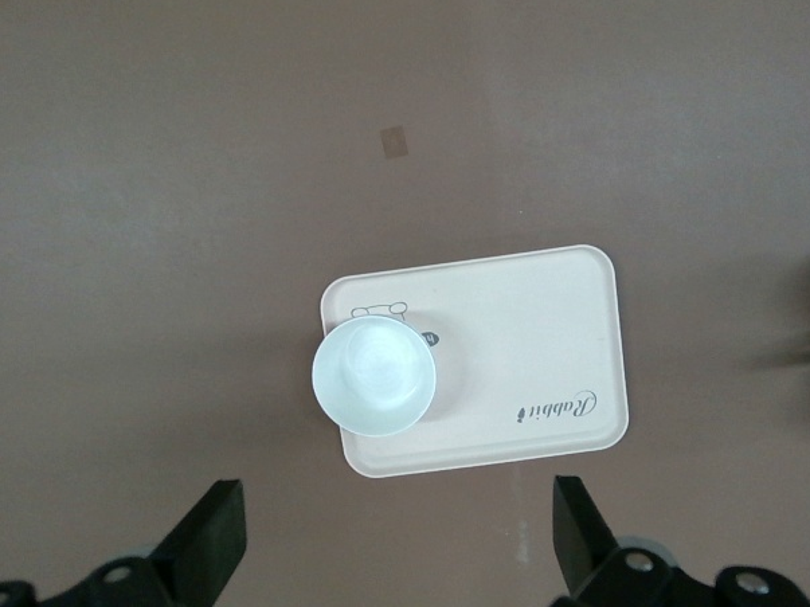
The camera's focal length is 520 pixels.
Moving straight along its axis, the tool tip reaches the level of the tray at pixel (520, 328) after 15.0 in.
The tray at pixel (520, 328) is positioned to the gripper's right.
